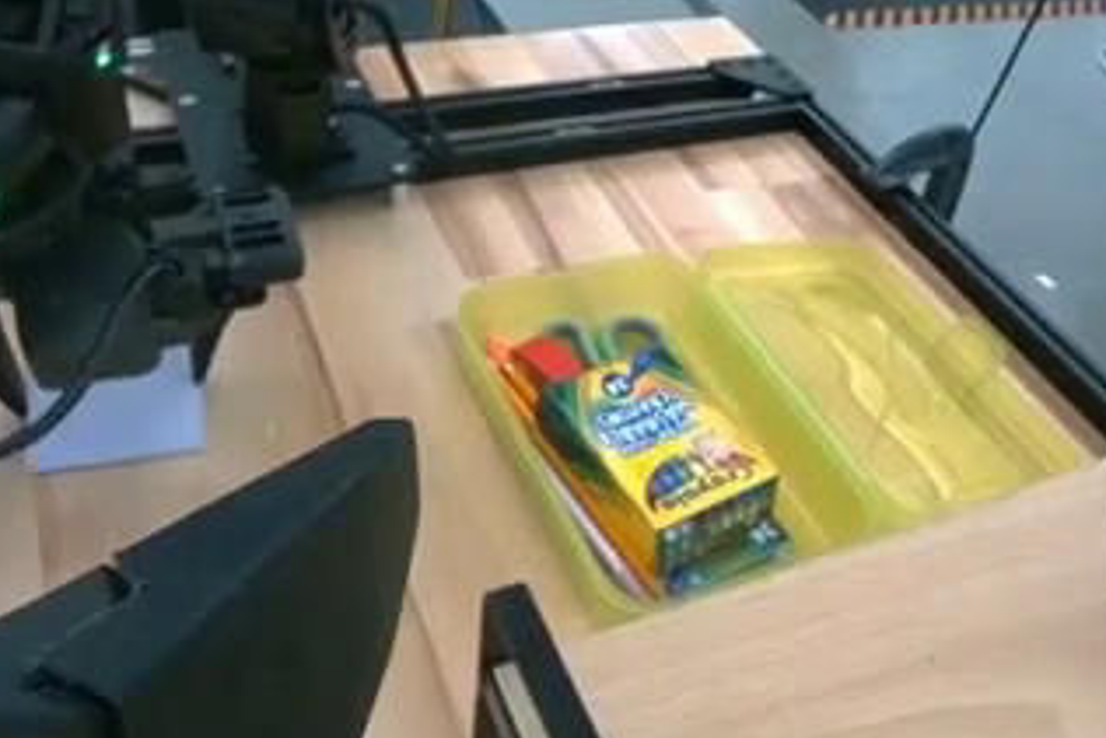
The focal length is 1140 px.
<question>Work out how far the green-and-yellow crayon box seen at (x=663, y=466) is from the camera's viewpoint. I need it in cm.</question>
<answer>52.0</answer>
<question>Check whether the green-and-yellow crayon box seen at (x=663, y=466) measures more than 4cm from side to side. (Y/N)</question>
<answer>Y.</answer>
